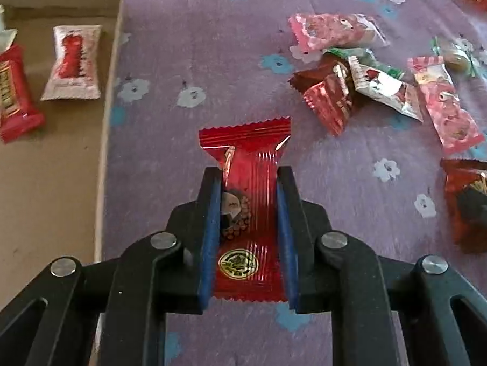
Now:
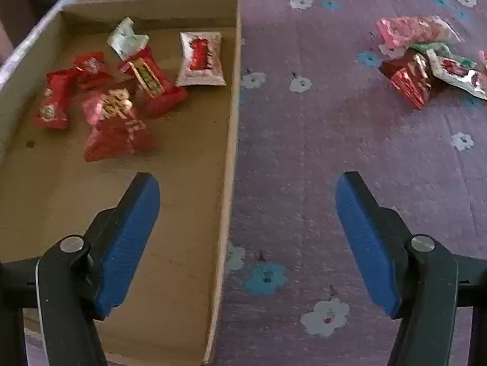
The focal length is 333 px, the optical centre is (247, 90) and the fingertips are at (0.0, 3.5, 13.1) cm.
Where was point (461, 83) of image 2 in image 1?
[387, 99]
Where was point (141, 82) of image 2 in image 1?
out of view
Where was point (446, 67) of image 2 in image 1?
[370, 78]
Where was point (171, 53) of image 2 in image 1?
[44, 53]
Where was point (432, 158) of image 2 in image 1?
[350, 193]
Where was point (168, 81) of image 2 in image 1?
[27, 96]
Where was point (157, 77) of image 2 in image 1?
[16, 90]
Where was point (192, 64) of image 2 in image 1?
[62, 70]
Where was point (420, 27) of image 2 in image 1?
[340, 27]
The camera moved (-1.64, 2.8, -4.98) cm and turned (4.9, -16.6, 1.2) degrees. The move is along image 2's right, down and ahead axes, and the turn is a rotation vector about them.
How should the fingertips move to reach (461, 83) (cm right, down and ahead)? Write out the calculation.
Same point in image 1: (387, 99)
Lens distortion: too large to triangulate
Depth: about 24.1 cm
Right of the camera: about 18.3 cm
Down from the camera: about -0.6 cm
Offset = (right, down, depth) - fingertips = (18.3, -0.6, 24.1) - (0.0, 3.5, 13.1) = (18.3, -4.1, 11.0) cm
Would closing now pinch that exact spot? no
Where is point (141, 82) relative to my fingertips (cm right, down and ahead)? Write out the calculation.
Same point in image 1: out of view, so can't triangulate
Depth: about 25.3 cm
Right of the camera: about -8.3 cm
Down from the camera: about -0.6 cm
Offset = (right, down, depth) - fingertips = (-8.3, -0.6, 25.3) - (0.0, 3.5, 13.1) = (-8.3, -4.1, 12.2) cm
Would closing now pinch that exact spot? no
